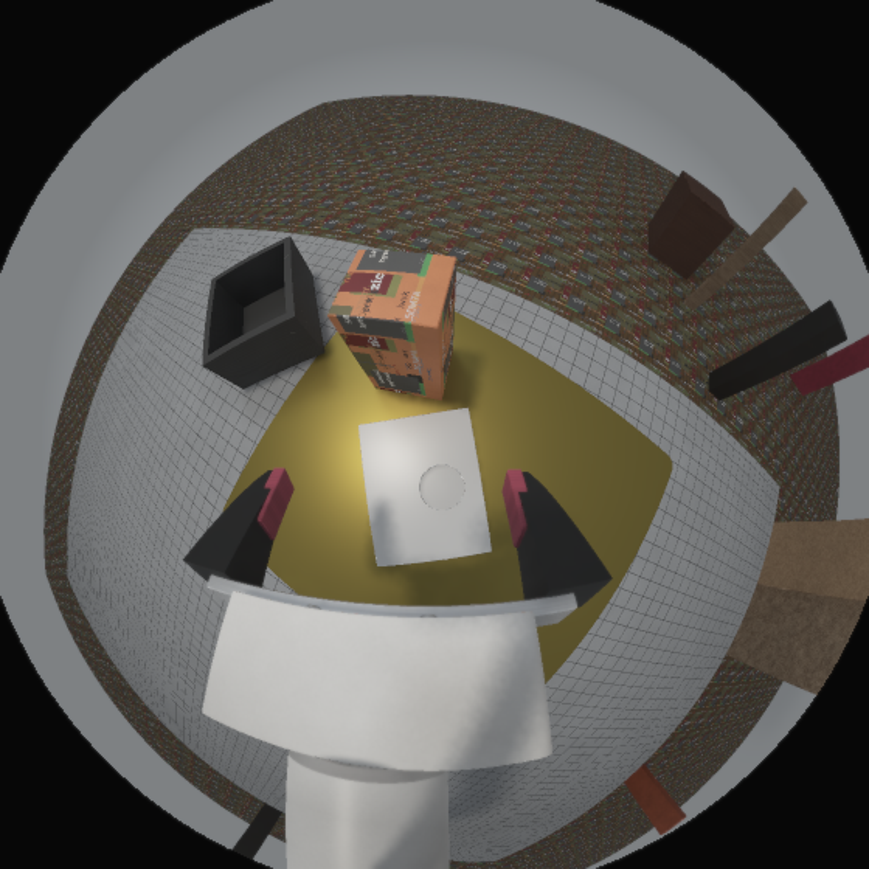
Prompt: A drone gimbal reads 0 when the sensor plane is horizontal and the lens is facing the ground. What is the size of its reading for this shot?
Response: approximately 11°

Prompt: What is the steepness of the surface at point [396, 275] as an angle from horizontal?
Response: approximately 0°

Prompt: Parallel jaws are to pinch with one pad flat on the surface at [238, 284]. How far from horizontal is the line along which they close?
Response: approximately 0°

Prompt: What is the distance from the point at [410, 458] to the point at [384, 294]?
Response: approximately 0.145 meters

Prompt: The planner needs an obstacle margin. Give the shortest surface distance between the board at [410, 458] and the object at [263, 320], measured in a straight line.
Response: approximately 0.097 meters

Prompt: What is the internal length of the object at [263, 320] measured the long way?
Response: approximately 0.112 meters

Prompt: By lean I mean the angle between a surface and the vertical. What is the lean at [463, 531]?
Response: approximately 90°

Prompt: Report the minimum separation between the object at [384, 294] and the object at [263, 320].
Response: approximately 0.069 meters

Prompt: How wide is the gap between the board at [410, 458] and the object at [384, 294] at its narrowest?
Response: approximately 0.013 meters

